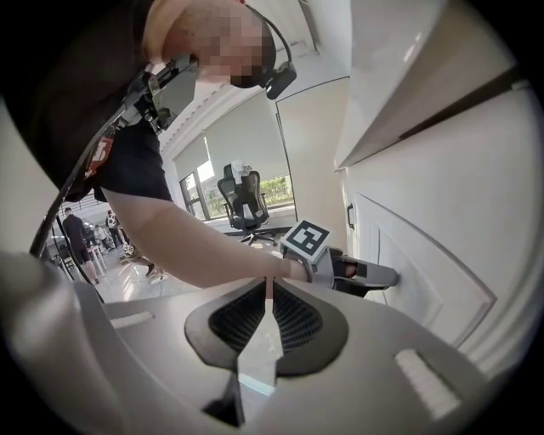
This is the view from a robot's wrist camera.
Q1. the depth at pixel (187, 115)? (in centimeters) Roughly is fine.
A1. That's 221 centimeters.

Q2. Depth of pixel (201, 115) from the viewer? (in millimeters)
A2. Somewhere near 2148 millimeters.

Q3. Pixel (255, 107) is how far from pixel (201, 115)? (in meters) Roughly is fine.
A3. About 1.20 meters.

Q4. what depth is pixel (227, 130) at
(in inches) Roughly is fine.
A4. Depth: 91 inches.

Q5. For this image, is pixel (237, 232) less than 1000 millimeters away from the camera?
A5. No.

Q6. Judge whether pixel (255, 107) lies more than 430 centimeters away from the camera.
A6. No.

